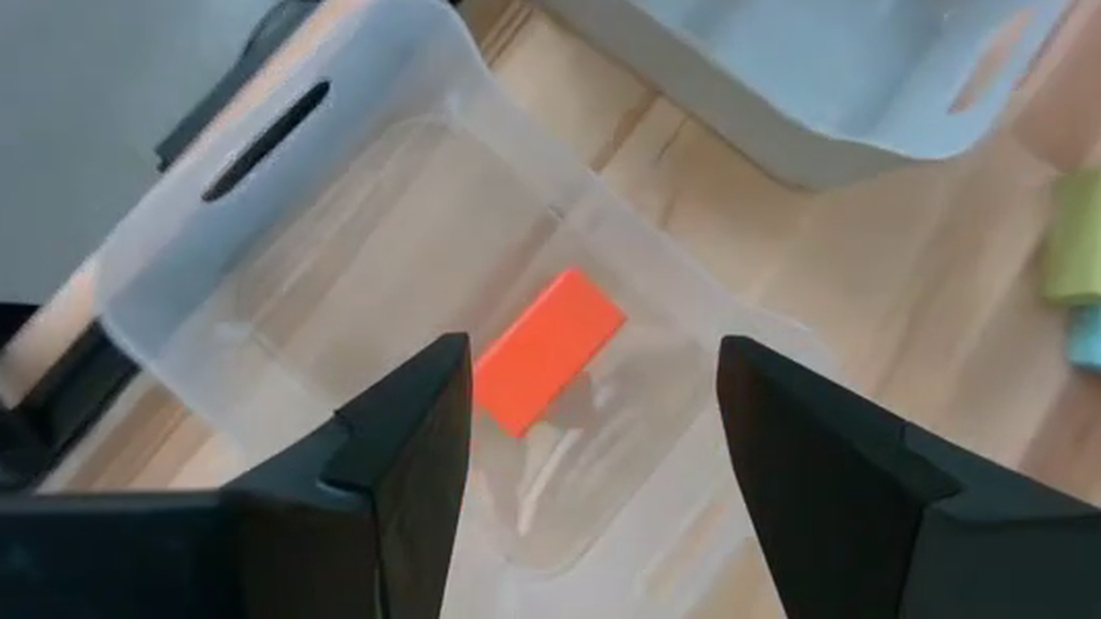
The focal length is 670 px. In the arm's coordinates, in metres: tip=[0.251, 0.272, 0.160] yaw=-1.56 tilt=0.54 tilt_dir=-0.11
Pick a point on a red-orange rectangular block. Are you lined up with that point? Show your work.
Red-orange rectangular block: at (527, 368)
Where the gripper would land: (554, 374)
Gap right in the picture ~ -0.010 m
Gap up in the picture ~ 0.002 m
Picture right, in the arm's axes = (cos(yaw), sin(yaw)) = (cos(-1.56), sin(-1.56)) = (0.011, -1.000)
Picture up, in the arm's axes = (-sin(yaw), cos(yaw)) = (1.000, 0.011)
Move = gap right * picture right + gap up * picture up = -0.010 * (0.011, -1.000) + 0.002 * (1.000, 0.011) = (0.002, 0.010) m
Target = tip + move = (0.251, 0.272) + (0.002, 0.010) = (0.253, 0.282) m
Distance to move = sqrt(0.002**2 + 0.010**2) = 0.010 m
Lined up (within 0.02 m)? 0.010 < 0.02, so yes
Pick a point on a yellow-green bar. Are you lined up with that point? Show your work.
Yellow-green bar: at (1095, 219)
Where the gripper would land: (554, 374)
Gap right in the picture ~ 0.236 m
Gap up in the picture ~ 0.064 m
Picture right, in the arm's axes = (cos(yaw), sin(yaw)) = (cos(-1.56), sin(-1.56)) = (0.011, -1.000)
Picture up, in the arm's axes = (-sin(yaw), cos(yaw)) = (1.000, 0.011)
Move = gap right * picture right + gap up * picture up = 0.236 * (0.011, -1.000) + 0.064 * (1.000, 0.011) = (0.067, -0.235) m
Target = tip + move = (0.251, 0.272) + (0.067, -0.235) = (0.318, 0.037) m
Distance to move = sqrt(0.067**2 + (-0.235)**2) = 0.244 m
Lined up (within 0.02 m)? 0.244 >= 0.02, so no
